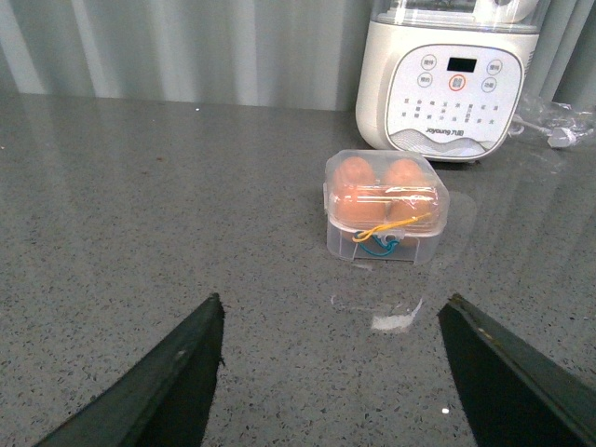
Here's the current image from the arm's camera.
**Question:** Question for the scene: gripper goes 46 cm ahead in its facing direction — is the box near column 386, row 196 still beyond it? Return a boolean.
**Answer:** false

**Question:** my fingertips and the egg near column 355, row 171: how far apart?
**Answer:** I estimate 23.6 cm.

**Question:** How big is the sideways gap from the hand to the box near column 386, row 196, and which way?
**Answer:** Estimate: 6.1 cm to the right.

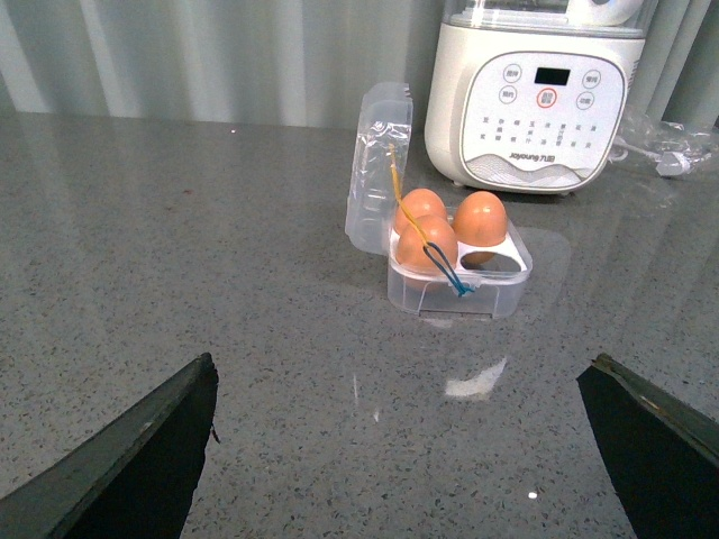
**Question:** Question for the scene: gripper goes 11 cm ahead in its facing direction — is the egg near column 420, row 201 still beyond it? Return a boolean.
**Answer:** true

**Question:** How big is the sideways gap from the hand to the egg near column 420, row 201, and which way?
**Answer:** Estimate: 3.7 cm to the right.

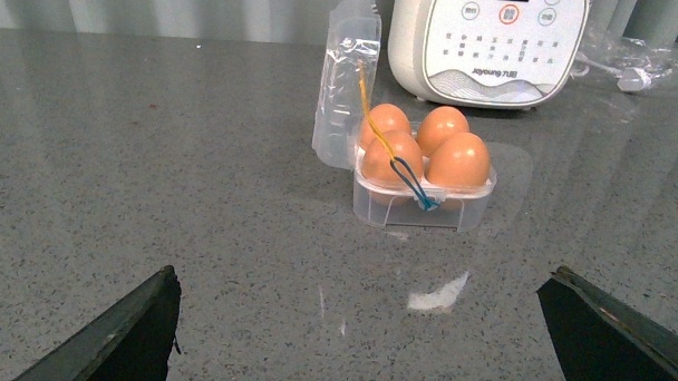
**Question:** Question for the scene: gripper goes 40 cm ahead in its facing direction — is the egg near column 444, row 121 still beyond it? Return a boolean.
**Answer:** false

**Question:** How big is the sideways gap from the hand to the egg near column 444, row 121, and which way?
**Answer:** Estimate: 8.6 cm to the right.

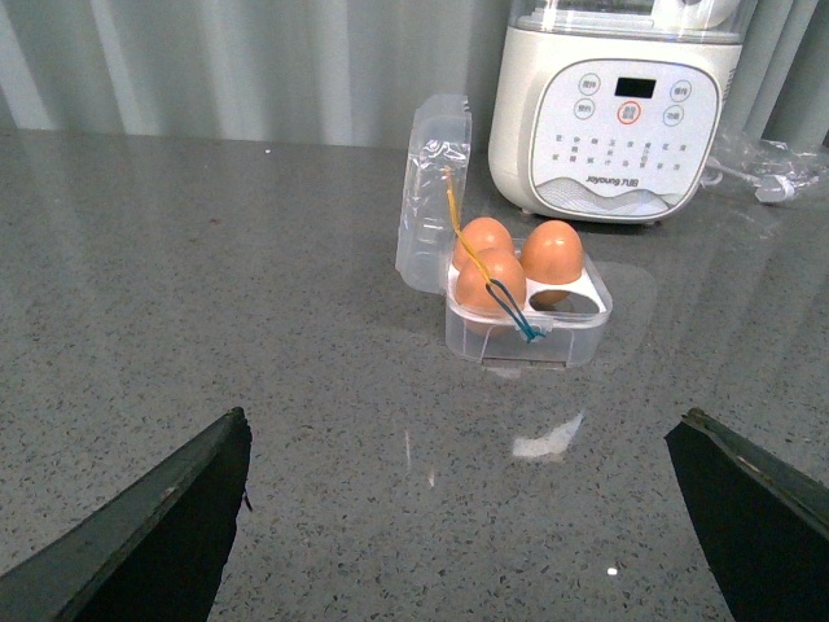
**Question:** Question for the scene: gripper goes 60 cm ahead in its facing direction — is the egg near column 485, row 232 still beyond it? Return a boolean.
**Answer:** false

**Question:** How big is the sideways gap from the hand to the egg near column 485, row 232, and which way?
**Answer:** Estimate: 3.7 cm to the right.

